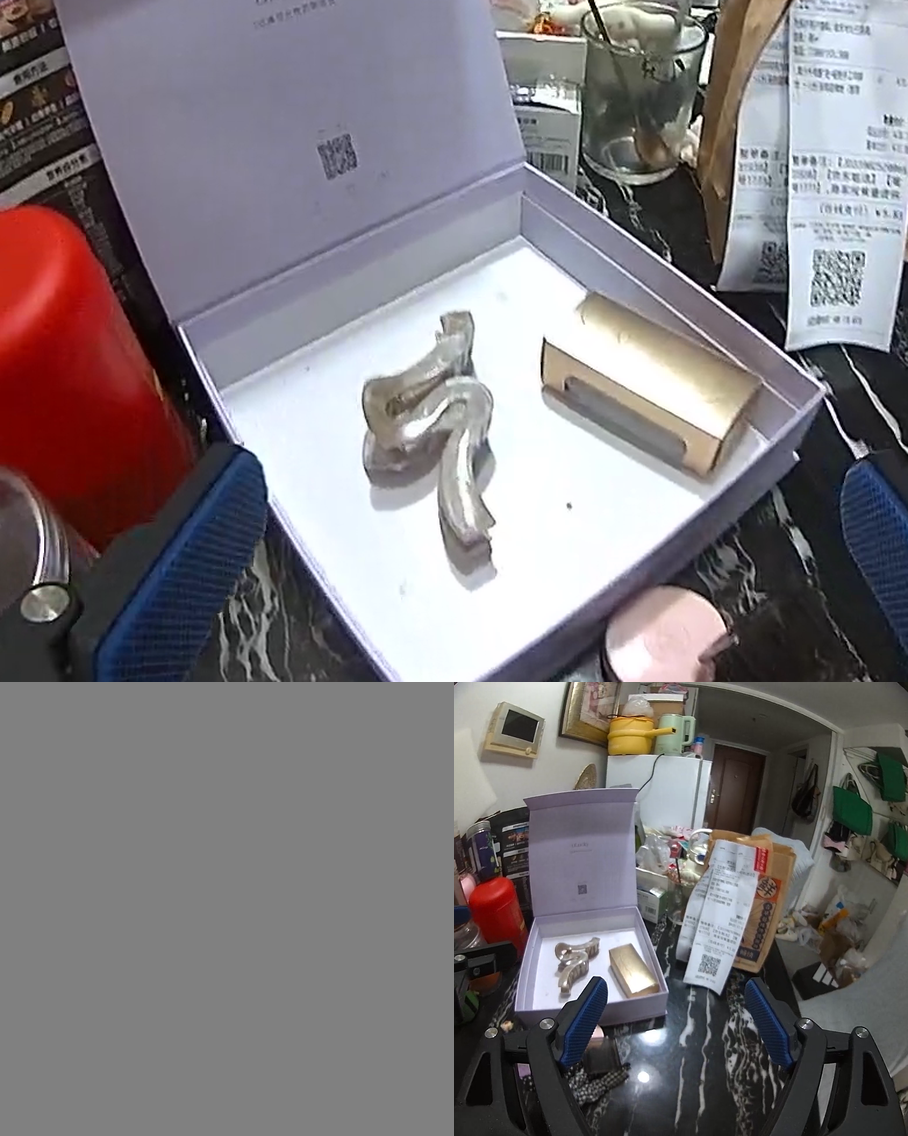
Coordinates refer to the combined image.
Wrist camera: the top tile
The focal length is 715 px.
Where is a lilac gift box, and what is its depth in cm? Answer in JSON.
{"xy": [274, 391], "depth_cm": 35.1}
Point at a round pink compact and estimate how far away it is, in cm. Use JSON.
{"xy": [663, 641], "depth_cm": 24.8}
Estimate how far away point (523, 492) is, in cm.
31.8
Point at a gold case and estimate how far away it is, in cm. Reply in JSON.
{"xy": [645, 391], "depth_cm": 31.9}
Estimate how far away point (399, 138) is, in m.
0.37
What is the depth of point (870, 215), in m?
0.37
